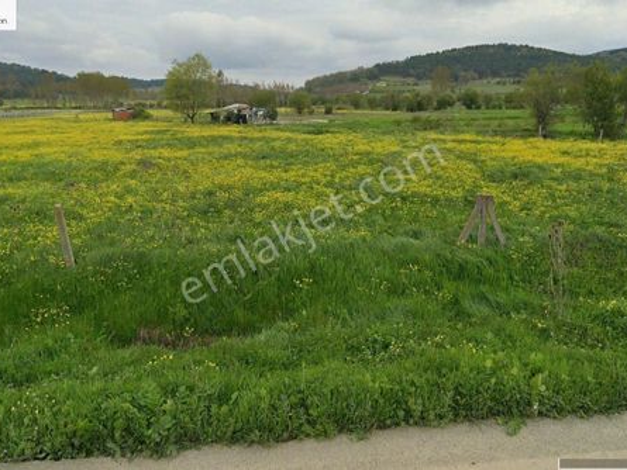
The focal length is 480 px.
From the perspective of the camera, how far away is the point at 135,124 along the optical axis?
2150 inches

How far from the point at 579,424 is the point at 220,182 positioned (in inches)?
496

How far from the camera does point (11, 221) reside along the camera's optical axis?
10.1 metres

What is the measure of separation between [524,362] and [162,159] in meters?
19.3

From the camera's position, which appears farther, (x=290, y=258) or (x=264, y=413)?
(x=290, y=258)

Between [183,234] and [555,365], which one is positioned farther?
[183,234]

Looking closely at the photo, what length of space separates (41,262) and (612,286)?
828 cm

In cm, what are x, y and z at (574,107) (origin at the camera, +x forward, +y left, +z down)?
(4180, -2267, -1109)

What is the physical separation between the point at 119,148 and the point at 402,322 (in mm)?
24390

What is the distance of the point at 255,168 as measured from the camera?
18.3 m

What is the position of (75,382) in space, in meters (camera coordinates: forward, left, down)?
(4.21, 2.06, 1.27)

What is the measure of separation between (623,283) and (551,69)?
1655 inches

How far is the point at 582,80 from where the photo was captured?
126 feet

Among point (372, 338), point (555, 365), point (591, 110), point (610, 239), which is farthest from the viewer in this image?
point (591, 110)

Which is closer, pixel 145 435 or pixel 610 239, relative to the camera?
pixel 145 435

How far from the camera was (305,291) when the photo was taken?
6.45 m

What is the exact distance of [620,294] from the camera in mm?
6551

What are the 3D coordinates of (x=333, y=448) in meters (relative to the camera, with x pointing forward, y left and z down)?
(3.50, -0.14, 1.55)

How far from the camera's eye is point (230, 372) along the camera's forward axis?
4352 millimetres

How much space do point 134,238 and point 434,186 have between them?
890 centimetres

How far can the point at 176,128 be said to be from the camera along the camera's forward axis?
45.8 metres

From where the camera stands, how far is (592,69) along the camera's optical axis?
37123 mm

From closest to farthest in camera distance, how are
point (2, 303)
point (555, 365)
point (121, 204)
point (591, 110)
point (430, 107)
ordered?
1. point (555, 365)
2. point (2, 303)
3. point (121, 204)
4. point (591, 110)
5. point (430, 107)
